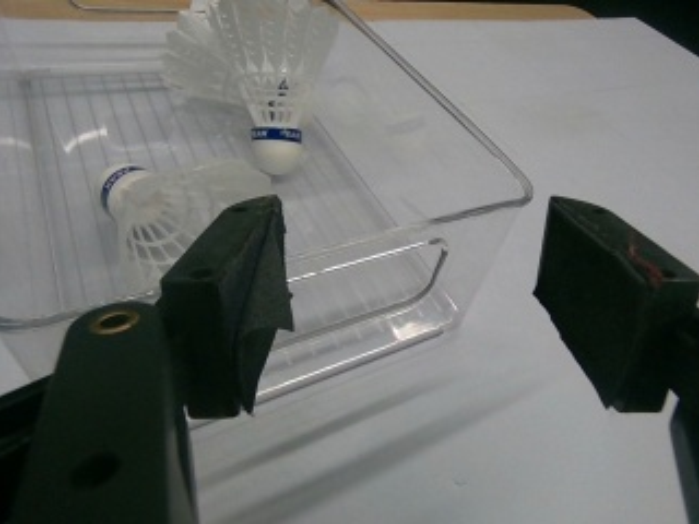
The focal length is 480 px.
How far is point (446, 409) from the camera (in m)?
0.188
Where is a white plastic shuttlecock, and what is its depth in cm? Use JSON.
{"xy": [263, 38], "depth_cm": 24.1}
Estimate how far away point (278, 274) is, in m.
0.101
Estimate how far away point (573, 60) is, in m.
0.481
